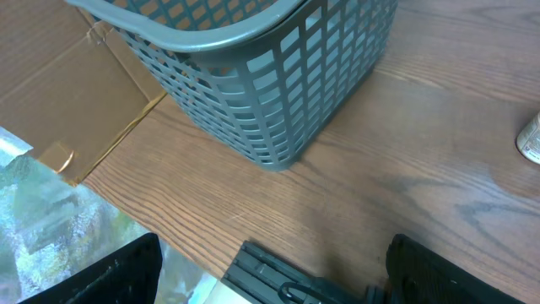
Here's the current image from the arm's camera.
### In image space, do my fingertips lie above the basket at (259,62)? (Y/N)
N.

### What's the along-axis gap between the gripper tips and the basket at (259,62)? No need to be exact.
About 0.17 meters.

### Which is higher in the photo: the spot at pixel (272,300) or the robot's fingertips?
The robot's fingertips.

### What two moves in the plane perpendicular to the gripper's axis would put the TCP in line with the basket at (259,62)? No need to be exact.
0.01 meters to the left, 0.04 meters up.

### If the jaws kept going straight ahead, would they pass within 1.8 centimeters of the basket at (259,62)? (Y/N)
N

